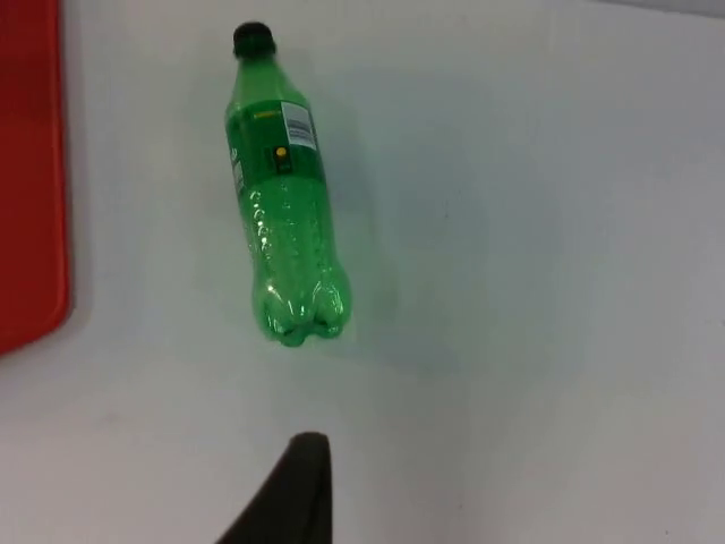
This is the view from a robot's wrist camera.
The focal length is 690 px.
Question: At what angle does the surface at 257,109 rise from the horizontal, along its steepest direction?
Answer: Roughly 12 deg

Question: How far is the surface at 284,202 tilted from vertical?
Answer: Roughly 77 deg

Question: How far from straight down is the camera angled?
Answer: Roughly 26 deg

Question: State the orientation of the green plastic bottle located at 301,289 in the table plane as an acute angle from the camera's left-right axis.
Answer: Roughly 79 deg

